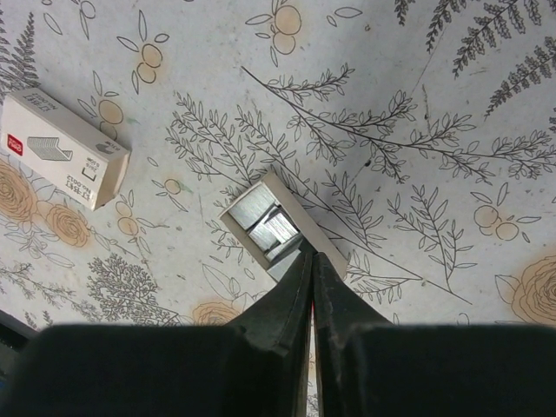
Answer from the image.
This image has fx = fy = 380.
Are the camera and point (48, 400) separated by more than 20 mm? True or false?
True.
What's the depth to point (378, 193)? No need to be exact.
About 15 cm.
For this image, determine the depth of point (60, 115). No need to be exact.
About 18 cm.
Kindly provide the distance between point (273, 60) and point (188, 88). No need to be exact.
About 4 cm.
